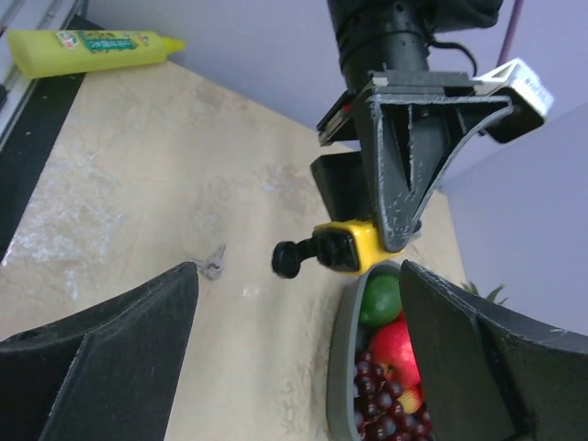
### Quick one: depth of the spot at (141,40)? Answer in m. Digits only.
0.454

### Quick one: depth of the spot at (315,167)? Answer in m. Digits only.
0.261

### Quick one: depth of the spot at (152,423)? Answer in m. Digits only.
0.104

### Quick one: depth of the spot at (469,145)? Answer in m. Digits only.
0.722

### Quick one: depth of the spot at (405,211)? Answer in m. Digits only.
0.198

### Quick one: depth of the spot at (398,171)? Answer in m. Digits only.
0.201

